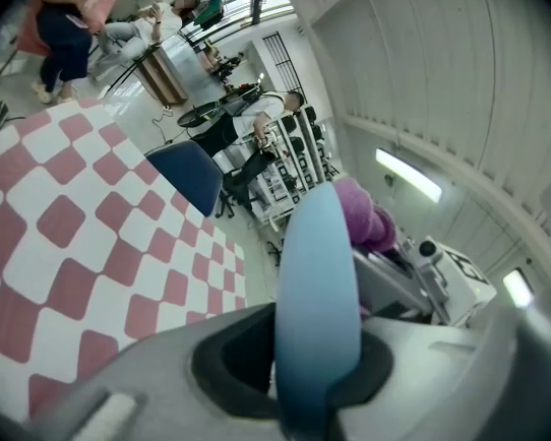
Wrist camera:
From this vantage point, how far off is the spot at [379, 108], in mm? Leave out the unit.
1865
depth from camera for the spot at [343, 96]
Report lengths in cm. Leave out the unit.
256.2
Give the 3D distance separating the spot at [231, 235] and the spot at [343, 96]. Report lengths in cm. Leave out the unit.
351.2
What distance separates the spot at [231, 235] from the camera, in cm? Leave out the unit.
230.1
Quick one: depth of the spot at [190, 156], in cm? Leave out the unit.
65.3
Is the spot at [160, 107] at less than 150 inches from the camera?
Yes.
